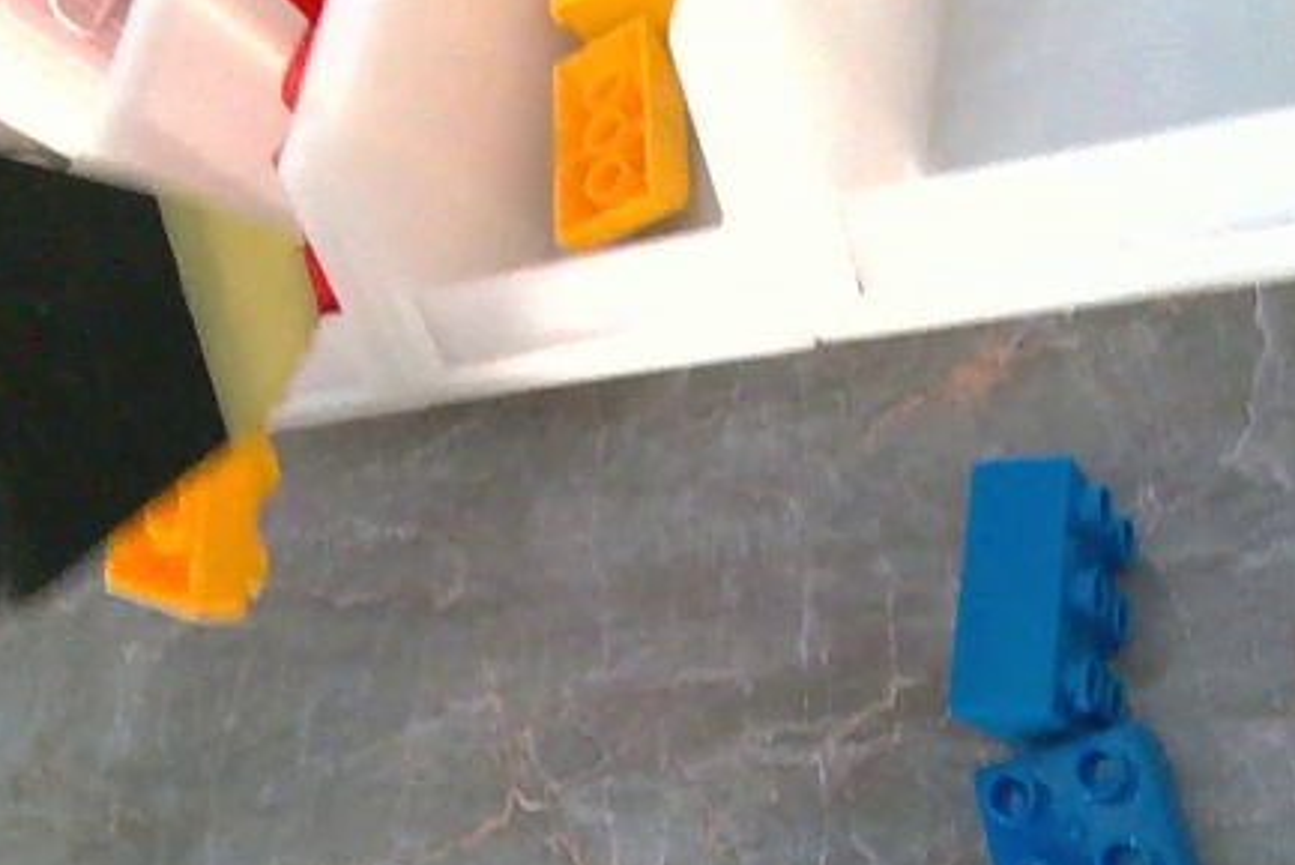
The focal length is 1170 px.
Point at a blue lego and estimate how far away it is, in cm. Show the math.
Location: (1045, 534)
Endpoints: (960, 597), (1127, 606)
Span in the image = √((1127 - 960)² + (606 - 597)²) = 167 px
Real span ≈ 3.2 cm
Distance from the camera = focal length · real span / span in the image = 1170 · 3.2 / 167 = 22.4 cm
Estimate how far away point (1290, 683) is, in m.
0.208
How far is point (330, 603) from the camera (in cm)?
35.2
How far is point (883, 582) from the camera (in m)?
0.257
